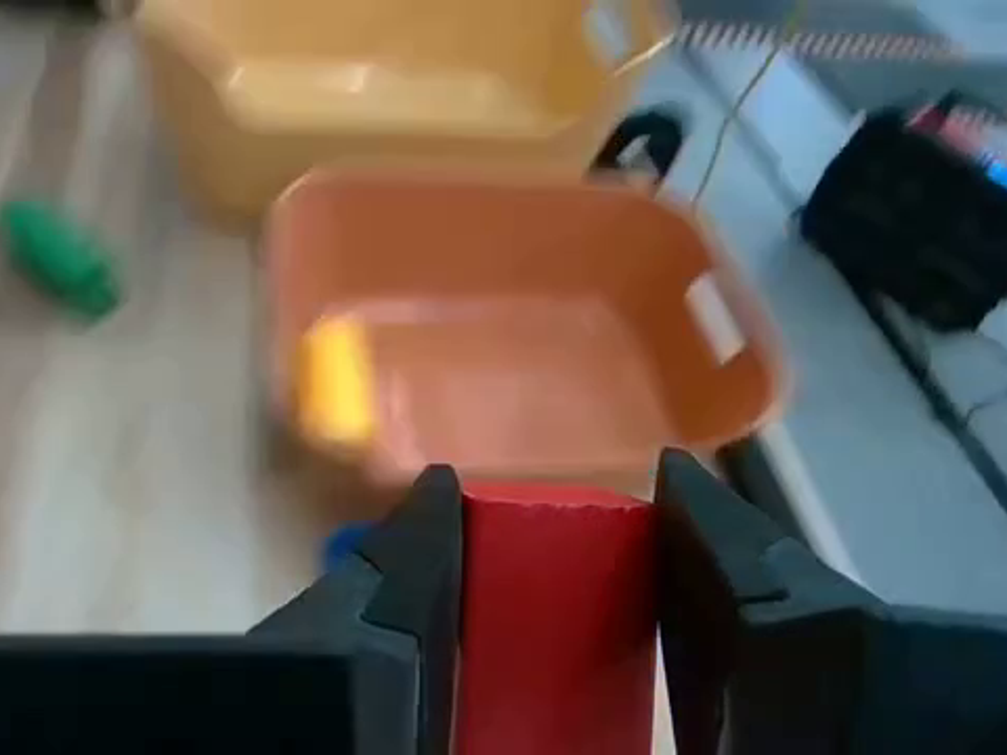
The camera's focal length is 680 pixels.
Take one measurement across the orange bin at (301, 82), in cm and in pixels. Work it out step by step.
True size ≈ 23.8 cm
Opposite edges: (158, 109), (624, 109)
Size in pixels = 624 - 158 = 466 px
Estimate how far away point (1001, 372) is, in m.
1.789
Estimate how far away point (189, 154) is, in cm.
35.2
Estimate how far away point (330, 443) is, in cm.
25.0
